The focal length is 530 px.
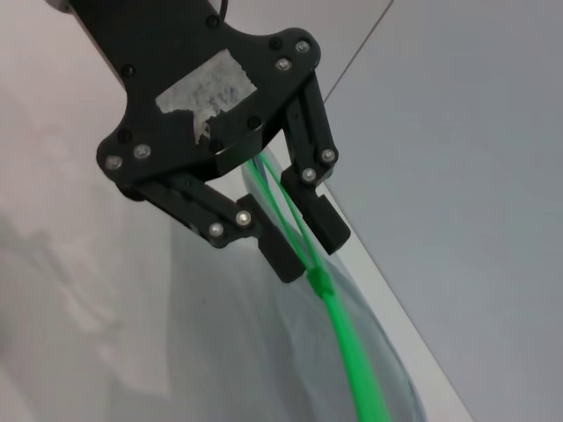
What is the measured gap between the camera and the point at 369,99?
54.7 cm

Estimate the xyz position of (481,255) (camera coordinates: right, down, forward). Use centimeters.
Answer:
(16.2, 3.6, 44.7)

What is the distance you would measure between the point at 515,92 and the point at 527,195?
0.267 ft

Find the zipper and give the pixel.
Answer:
(347, 344)

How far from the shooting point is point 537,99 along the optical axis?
1.337 ft

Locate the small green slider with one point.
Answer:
[318,283]

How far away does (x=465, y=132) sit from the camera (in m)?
0.457

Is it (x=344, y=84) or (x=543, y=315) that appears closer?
(x=543, y=315)

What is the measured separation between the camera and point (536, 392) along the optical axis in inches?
16.29

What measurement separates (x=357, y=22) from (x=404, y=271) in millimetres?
263

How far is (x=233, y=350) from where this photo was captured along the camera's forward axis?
0.366 meters

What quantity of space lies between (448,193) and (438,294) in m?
0.091

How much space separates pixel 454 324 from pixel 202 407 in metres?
0.246

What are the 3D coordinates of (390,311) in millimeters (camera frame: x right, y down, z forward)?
(97, 94, 503)

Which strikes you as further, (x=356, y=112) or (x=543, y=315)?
(x=356, y=112)

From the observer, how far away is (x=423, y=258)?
19.53 inches

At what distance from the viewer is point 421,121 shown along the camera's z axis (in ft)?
1.620

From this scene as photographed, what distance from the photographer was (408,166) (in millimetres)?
507
